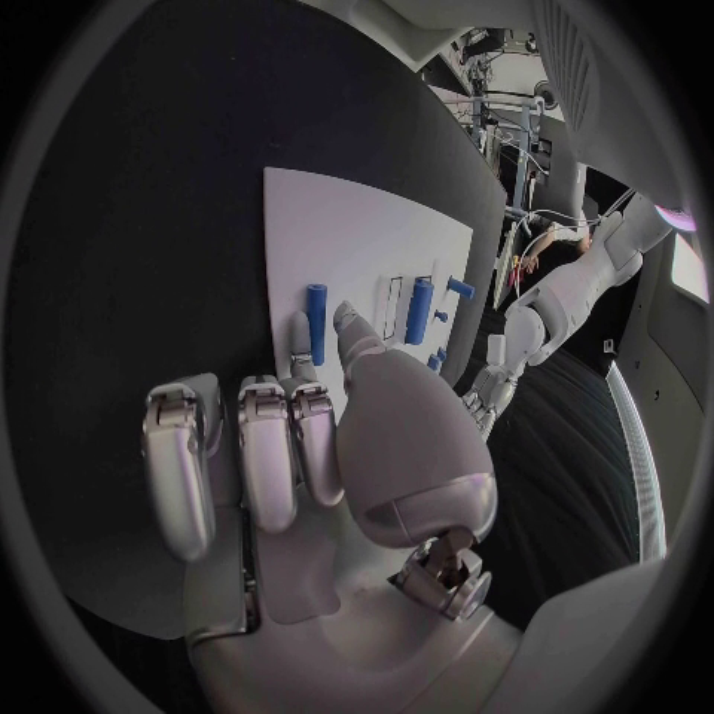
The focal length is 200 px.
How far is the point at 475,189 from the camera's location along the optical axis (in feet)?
0.911

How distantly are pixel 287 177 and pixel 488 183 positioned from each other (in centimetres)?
46.1

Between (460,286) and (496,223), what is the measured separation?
36.9 centimetres

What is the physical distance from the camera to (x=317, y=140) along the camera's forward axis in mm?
102

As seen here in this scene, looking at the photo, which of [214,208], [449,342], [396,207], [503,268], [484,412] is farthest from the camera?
[503,268]

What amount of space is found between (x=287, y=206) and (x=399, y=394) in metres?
0.111

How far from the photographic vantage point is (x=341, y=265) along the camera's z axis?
0.497ft

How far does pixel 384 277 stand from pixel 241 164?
0.145 meters

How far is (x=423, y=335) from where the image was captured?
0.740ft

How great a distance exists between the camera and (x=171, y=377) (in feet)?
0.314

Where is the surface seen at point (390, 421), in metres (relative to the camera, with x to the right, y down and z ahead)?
(0.012, 0.016, 0.060)

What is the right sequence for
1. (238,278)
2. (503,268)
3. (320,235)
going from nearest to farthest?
(238,278) → (320,235) → (503,268)

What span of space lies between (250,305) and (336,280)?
0.223ft

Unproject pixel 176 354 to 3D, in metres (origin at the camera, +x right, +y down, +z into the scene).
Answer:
(-0.107, -0.001, 0.094)

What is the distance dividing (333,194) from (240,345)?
0.107m

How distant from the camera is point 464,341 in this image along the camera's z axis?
1.837 ft

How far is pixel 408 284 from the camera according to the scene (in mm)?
218

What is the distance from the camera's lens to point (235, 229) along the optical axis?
0.095m

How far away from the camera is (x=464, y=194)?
254 mm

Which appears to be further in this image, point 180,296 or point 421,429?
point 180,296

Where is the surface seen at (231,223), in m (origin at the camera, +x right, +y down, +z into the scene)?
(-0.069, -0.061, 0.092)

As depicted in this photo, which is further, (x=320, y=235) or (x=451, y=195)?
(x=451, y=195)
